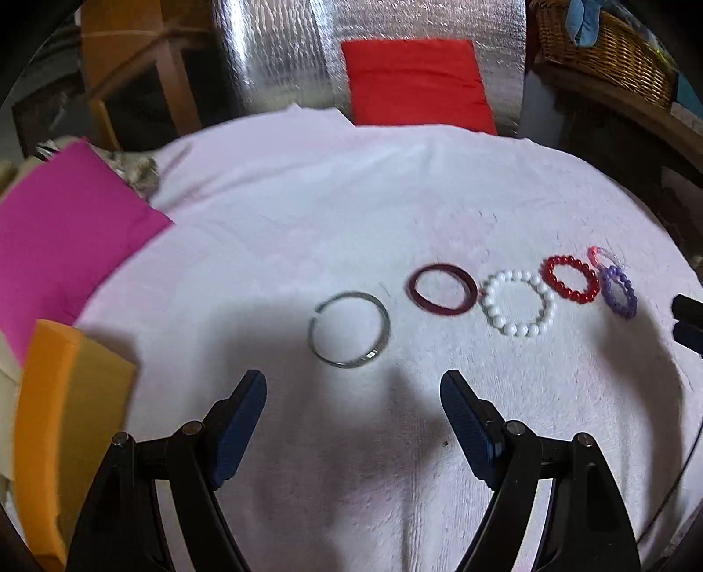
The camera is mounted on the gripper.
Question: What's the 3D distance the point at (334,190) to the point at (544,279)?
Answer: 265 mm.

Question: What's the depth of the point at (334,190) in this frame?
Answer: 328 mm.

Question: what depth is the point at (289,424) at
Answer: 154 mm.

Question: Need depth of the point at (329,123) from the camera.
Answer: 443 mm.

Question: camera to the point at (544,279) distance pls
Answer: 195 mm.

Question: From this vantage point, how far off is the point at (174,478)?
Answer: 48 mm.

